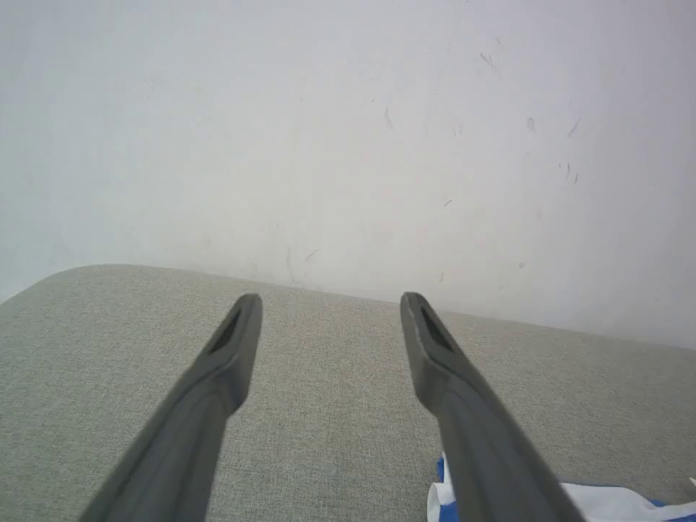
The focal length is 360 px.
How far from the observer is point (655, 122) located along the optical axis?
49.2 cm

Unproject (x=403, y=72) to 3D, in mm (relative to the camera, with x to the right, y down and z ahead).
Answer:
(74, -252, 474)

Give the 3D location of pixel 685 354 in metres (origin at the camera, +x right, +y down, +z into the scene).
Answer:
(0.456, 0.126, 0.475)

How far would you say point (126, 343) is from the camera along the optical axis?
0.33m

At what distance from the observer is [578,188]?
540mm

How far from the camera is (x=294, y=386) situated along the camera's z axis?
0.30m

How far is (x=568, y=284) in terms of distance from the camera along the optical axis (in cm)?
61.6

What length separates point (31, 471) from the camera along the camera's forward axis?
0.709ft

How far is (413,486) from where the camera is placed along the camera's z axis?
241 millimetres

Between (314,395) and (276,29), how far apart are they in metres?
0.45

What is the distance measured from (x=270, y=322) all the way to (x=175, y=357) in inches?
3.95

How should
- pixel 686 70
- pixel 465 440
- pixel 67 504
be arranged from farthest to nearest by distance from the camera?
pixel 686 70 → pixel 67 504 → pixel 465 440

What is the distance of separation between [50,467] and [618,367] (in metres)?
0.54

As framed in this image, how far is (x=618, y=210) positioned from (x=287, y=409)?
0.58 m

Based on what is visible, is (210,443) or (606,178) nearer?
(210,443)

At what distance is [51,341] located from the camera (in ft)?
1.05

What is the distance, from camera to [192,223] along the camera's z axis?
1.911ft

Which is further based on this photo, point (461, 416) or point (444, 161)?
point (444, 161)

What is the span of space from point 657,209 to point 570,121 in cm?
21.4

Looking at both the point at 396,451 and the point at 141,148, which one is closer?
the point at 396,451

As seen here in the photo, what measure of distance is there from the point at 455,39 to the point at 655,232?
44.6 centimetres

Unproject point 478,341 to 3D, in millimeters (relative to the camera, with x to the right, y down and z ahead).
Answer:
(147, 92, 411)

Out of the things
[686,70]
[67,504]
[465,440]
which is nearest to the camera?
[465,440]
